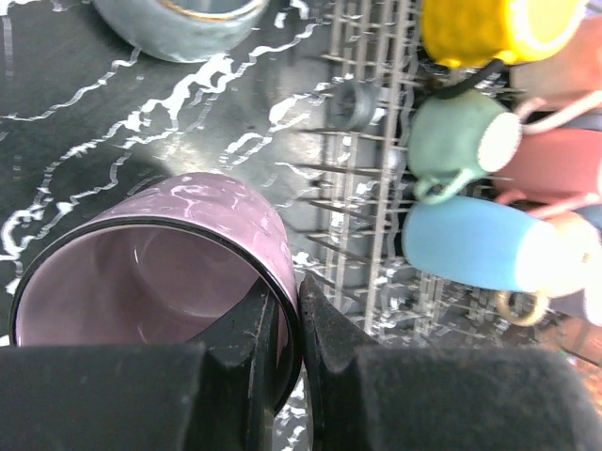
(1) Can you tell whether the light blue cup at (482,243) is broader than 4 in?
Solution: no
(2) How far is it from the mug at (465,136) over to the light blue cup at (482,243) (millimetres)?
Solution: approx. 89 mm
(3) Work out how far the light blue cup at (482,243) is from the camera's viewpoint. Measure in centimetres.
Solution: approx. 29.9 cm
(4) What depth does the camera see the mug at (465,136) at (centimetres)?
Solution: approx. 30.2 cm
